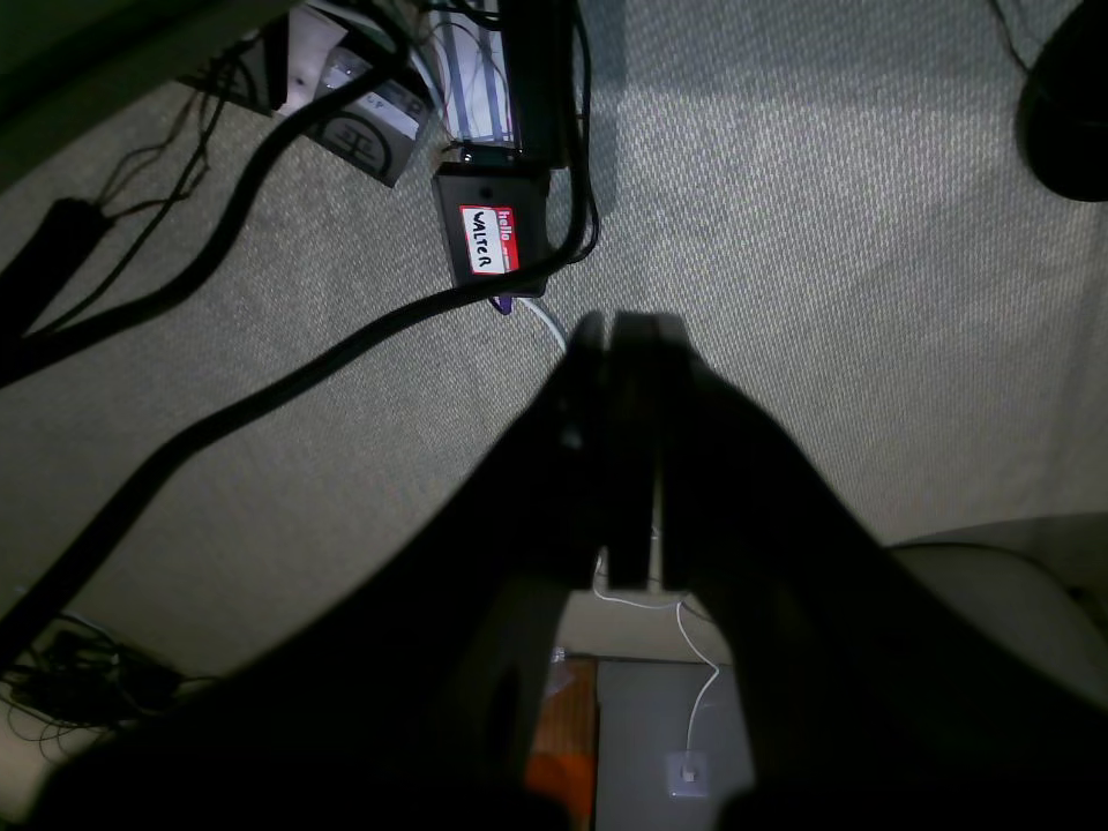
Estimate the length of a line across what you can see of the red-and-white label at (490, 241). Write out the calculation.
Actual size ≈ 6.5 cm
Opposite edges: (486, 206), (494, 273)
Size in the image = √((494 − 486)² + (273 − 206)²) = 67 px
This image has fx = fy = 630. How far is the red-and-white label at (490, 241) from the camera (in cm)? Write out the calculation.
Depth = focal length × actual size ÷ size in the image = 630 × 6.5 ÷ 67 = 61.1 cm
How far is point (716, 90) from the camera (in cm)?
57.7
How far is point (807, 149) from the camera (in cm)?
61.7
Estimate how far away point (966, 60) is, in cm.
56.2
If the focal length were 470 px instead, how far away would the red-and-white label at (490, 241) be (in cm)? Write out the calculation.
Depth = focal length × actual size ÷ size in the image = 470 × 6.5 ÷ 67 = 45.6 cm
